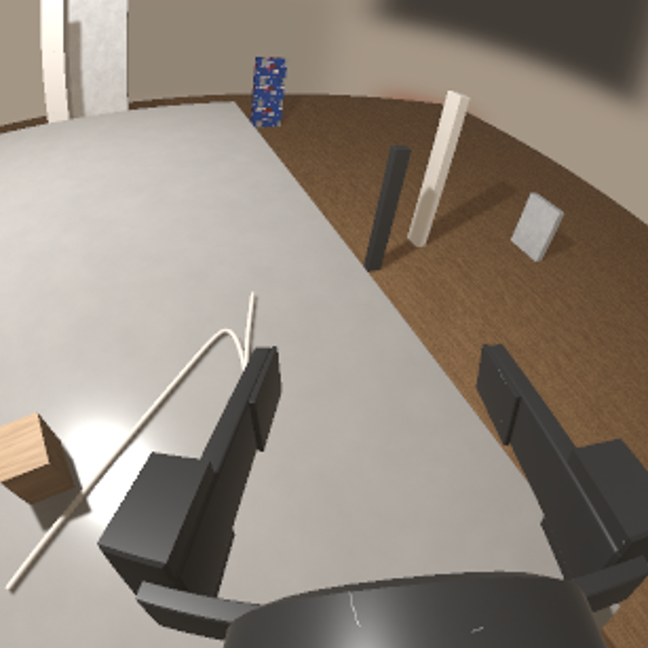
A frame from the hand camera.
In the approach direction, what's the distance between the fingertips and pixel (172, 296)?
It's 27.9cm.
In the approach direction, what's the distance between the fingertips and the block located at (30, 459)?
It's 0.9cm.
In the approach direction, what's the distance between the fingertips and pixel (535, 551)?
It's 3.8cm.
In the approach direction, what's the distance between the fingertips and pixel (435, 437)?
It's 15.6cm.
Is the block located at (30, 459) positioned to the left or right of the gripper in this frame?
Left, as far as I can tell.
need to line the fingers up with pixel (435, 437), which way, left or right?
Pixel (435, 437)? right.
